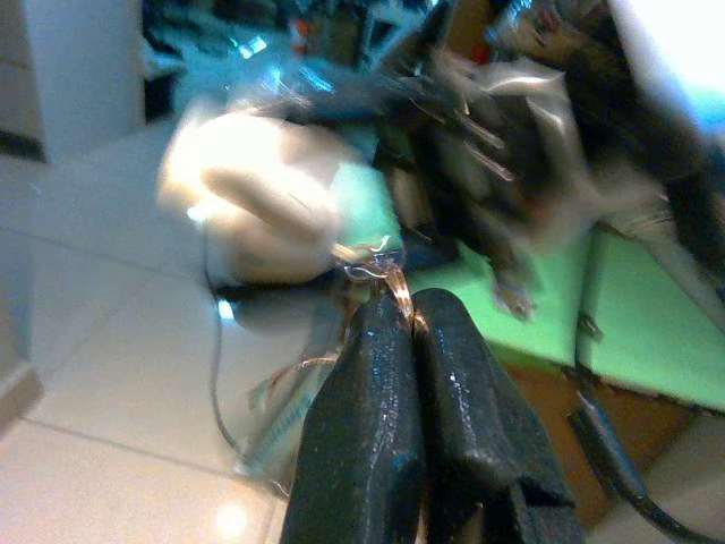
[request] Of the spot at pixel (460, 305) and the spot at pixel (172, 528), is the latter farther from the camera?
[reply] yep
[request] Roughly how far is the spot at pixel (333, 440) from the spot at pixel (49, 431) in the actual scene in m?
[reply] approximately 1.020 metres
[request] Using depth, how far is the spot at pixel (93, 380) from the spot at pixel (219, 393) in m?
[reply] approximately 0.251 metres
[request] How far is the spot at pixel (172, 528) from the spot at pixel (460, 305) in m?
[reply] approximately 0.897 metres
